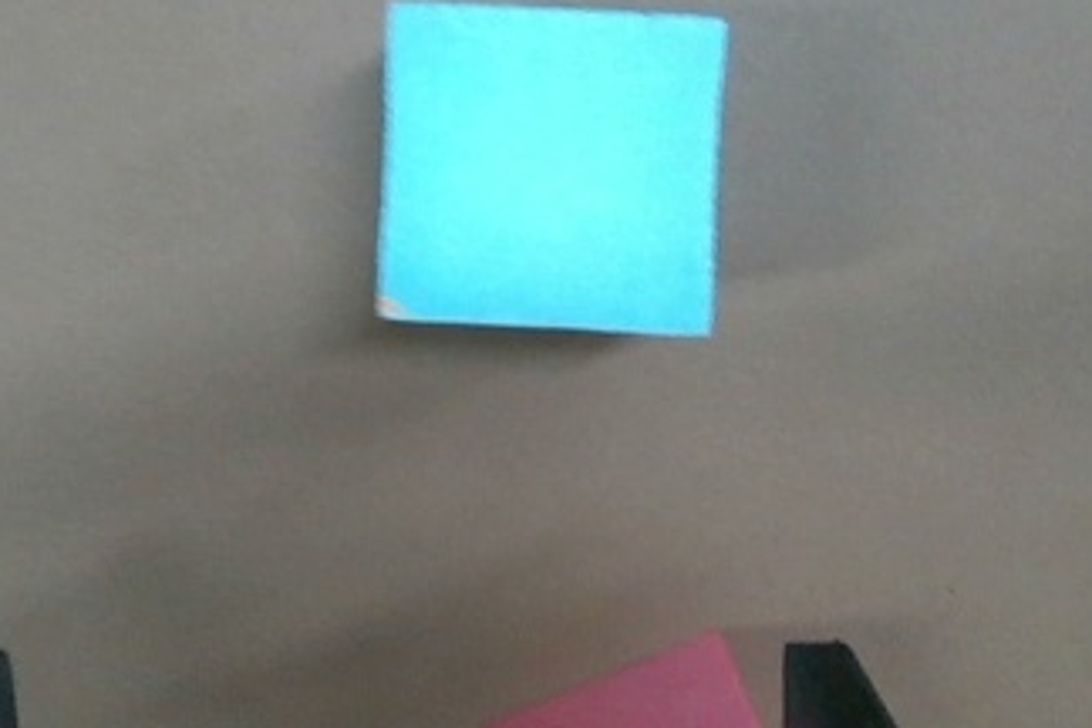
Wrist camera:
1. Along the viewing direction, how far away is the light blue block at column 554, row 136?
Roughly 23.6 cm from the viewpoint.
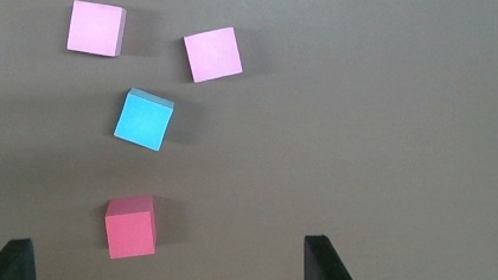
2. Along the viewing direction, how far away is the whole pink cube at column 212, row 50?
Roughly 57.7 cm from the viewpoint.
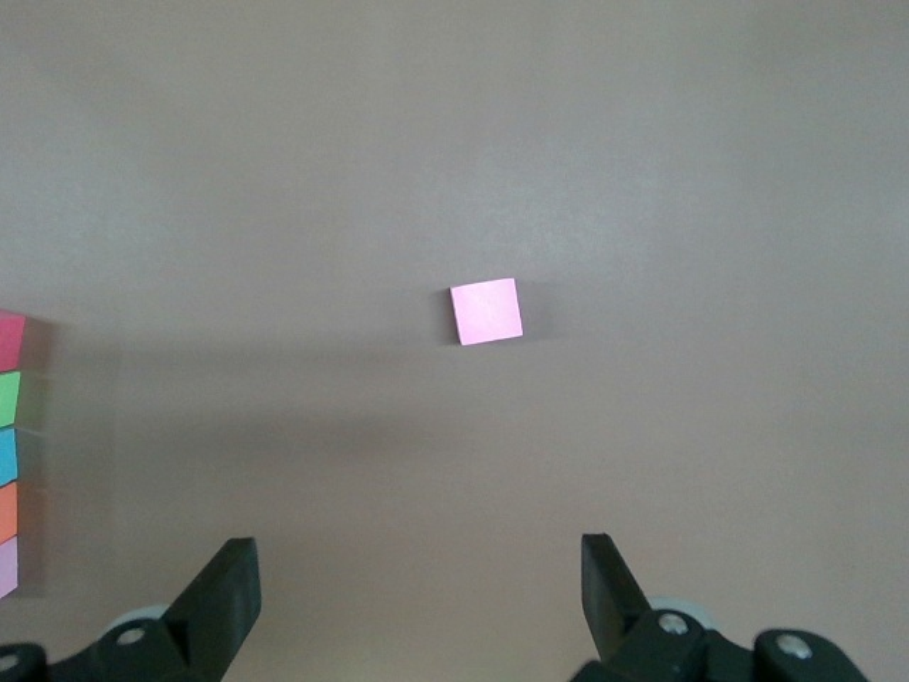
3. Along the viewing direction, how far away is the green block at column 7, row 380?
Roughly 58.6 cm from the viewpoint.
